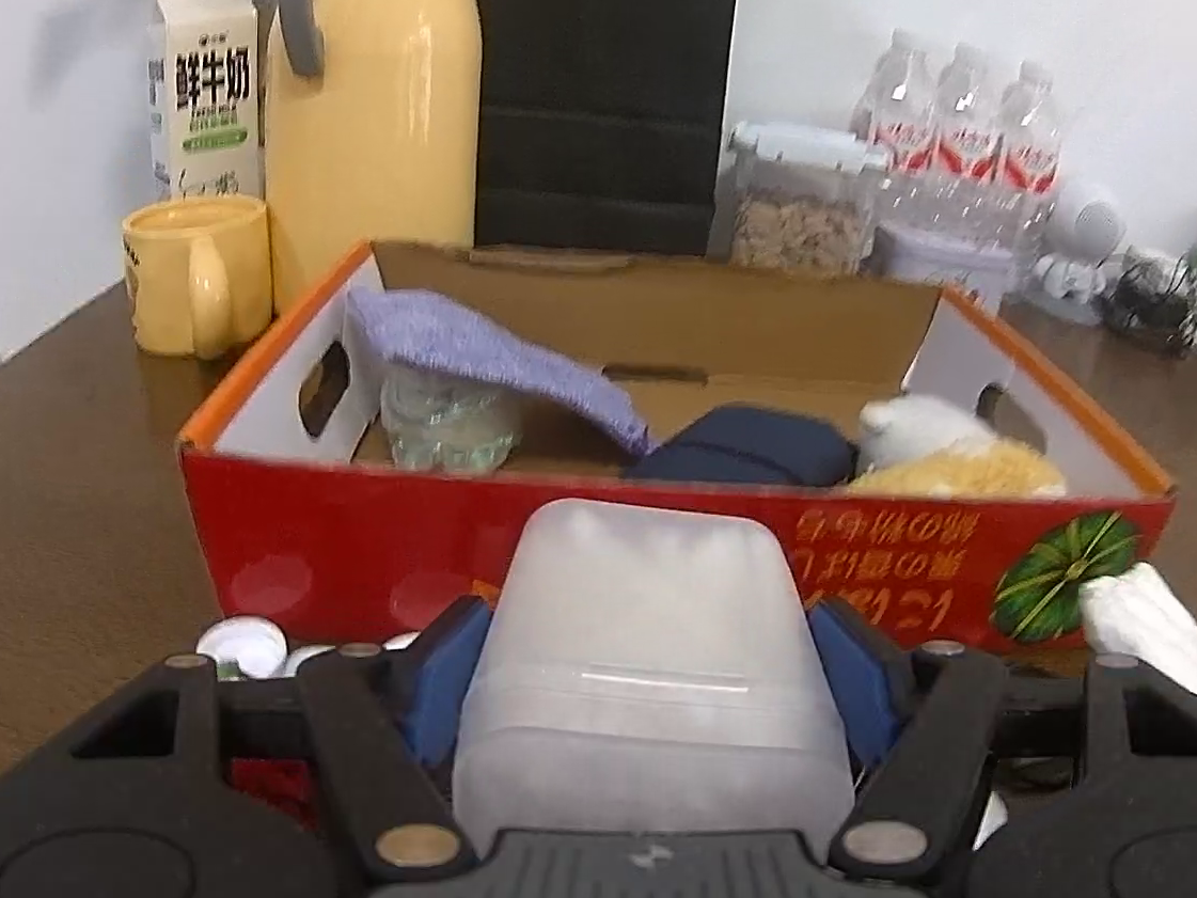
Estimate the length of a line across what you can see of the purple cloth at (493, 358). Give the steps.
True size ≈ 13.5 cm
Opposite edges: (350, 305), (638, 412)
Size in pixels = √((638 − 350)² + (412 − 305)²) = 307 px
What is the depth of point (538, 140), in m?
0.566
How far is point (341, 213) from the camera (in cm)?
43.7
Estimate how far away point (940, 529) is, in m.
0.231
